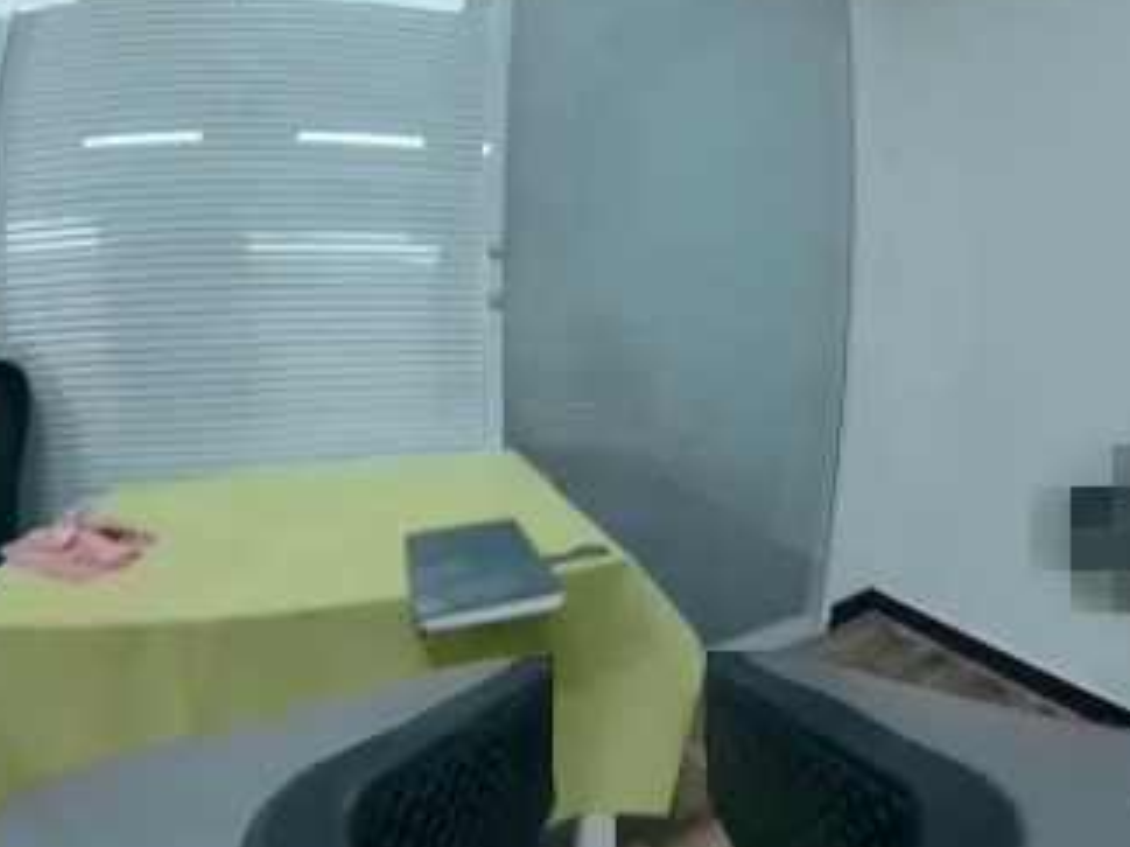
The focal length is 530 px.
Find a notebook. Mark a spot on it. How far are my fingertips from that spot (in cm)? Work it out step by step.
Where the fingertips would meet: at (662, 640), depth: about 11.0 cm
Notebook: at (484, 575), depth: about 50.9 cm
Forward = object depth - fingertip depth = 50.9 - 11.0 = 39.9 cm
Right of the fingertips: about -15.1 cm
Down from the fingertips: about 12.8 cm
Total distance = sqrt(forward^2 + right^2 + down^2) = sqrt(39.9^2 + (-15.1)^2 + 12.8^2) = 44.5 cm
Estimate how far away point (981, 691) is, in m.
1.253
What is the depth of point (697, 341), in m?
1.323
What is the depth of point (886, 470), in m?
1.668
